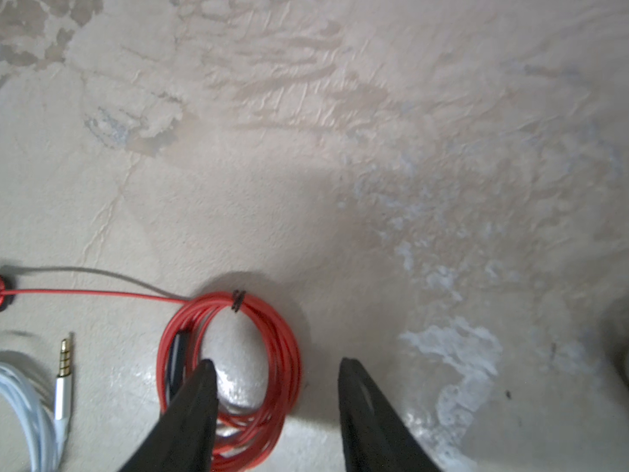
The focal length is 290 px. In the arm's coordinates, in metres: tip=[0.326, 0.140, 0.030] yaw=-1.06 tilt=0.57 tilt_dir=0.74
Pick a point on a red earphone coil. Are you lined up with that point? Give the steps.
Red earphone coil: at (255, 309)
Going straight down, the gripper lands at: (286, 362)
Error right in the image ~ -0.012 m
Error up in the image ~ 0.018 m
Image right, in the arm's axes = (cos(yaw), sin(yaw)) = (cos(-1.06), sin(-1.06)) = (0.489, -0.872)
Image up, in the arm's axes = (-sin(yaw), cos(yaw)) = (0.872, 0.489)
Move = error right * image right + error up * image up = -0.012 * (0.489, -0.872) + 0.018 * (0.872, 0.489) = (0.010, 0.019) m
Goal = tip + move = (0.326, 0.140) + (0.010, 0.019) = (0.336, 0.159) m
Length of the move = sqrt(0.010**2 + 0.019**2) = 0.021 m
Lined up (within 0.02 m)? 0.021 >= 0.02, so no
